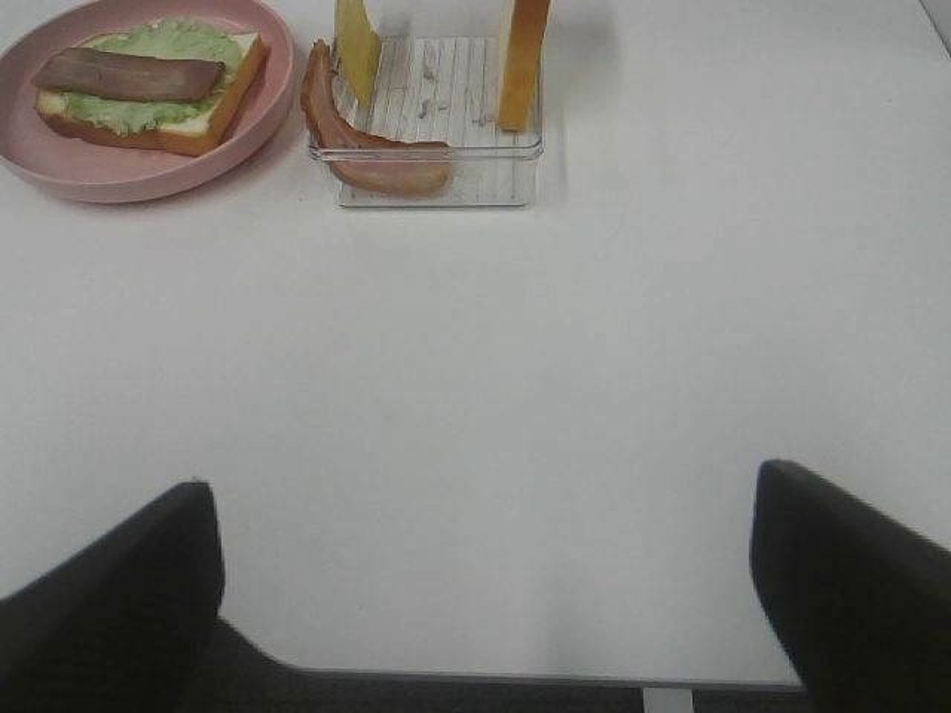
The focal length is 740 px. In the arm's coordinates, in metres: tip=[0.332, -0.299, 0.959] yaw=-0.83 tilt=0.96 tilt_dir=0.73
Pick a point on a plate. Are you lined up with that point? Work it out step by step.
Plate: pixel (75, 170)
Going straight down, the gripper lands at: (455, 709)
Gap right in the image ≈ -0.236 m
Gap up in the image ≈ 0.304 m
Image right, in the arm's axes = (cos(yaw), sin(yaw)) = (cos(-0.83), sin(-0.83)) = (0.675, -0.738)
Image up, in the arm's axes = (-sin(yaw), cos(yaw)) = (0.738, 0.675)
Move = gap right × image right + gap up × image up = -0.236 × (0.675, -0.738) + 0.304 × (0.738, 0.675) = (0.065, 0.379) m
Goal = tip + move = (0.332, -0.299) + (0.065, 0.379) = (0.397, 0.080) m
Length of the move = √(0.065² + 0.379²) = 0.385 m
Lined up (within 0.02 m)? 0.385 ≥ 0.02, so no
